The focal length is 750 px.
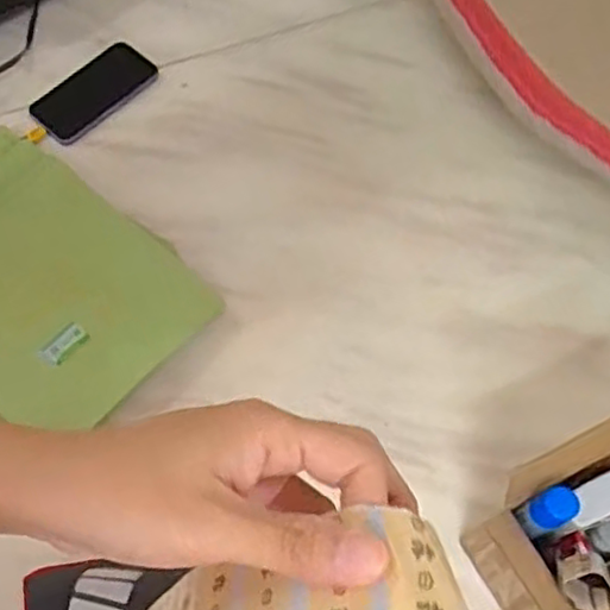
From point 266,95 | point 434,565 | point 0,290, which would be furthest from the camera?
point 266,95

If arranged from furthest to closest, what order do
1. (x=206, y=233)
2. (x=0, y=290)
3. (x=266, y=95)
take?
(x=266, y=95) → (x=206, y=233) → (x=0, y=290)

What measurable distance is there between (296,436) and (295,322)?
1.590 ft

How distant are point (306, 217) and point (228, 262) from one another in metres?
0.100

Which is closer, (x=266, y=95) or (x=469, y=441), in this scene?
(x=469, y=441)

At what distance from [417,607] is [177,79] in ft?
2.502

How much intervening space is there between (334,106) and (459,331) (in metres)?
0.300

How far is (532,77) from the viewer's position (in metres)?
0.715

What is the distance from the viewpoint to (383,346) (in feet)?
2.427

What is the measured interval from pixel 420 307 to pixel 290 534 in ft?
1.829

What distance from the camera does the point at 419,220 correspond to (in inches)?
32.39

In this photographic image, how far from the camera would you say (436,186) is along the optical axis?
2.756ft

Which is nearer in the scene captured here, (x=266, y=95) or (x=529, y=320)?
(x=529, y=320)

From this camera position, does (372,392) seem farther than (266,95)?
No

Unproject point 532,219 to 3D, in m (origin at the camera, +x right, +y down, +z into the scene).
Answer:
(0.220, -0.080, 0.836)

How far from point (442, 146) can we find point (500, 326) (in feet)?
0.698

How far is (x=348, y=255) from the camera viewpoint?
0.787 m

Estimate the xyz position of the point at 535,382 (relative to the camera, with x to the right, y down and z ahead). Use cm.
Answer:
(20.8, 7.6, 75.0)

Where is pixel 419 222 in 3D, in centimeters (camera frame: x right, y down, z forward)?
(11.0, -7.9, 82.1)

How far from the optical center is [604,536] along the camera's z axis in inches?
23.24

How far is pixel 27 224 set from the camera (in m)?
0.690

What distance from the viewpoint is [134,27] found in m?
0.895

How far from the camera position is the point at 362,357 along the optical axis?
729 mm
